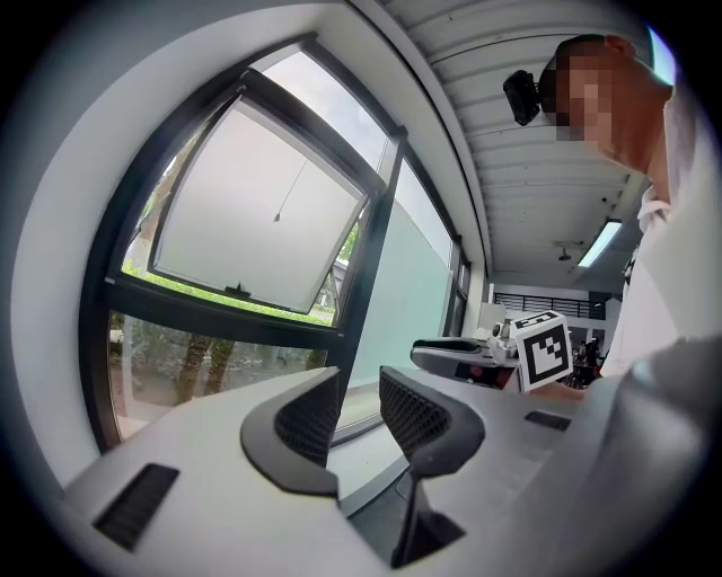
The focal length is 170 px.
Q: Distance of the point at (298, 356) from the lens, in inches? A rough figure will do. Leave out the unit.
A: 33
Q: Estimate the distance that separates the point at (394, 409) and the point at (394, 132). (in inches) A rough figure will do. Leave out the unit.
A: 63
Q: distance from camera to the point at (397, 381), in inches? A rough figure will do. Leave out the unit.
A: 4
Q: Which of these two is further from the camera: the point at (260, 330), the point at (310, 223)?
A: point at (310, 223)
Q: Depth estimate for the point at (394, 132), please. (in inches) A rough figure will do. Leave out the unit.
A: 40
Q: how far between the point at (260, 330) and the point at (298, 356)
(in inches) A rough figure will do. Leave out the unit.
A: 17
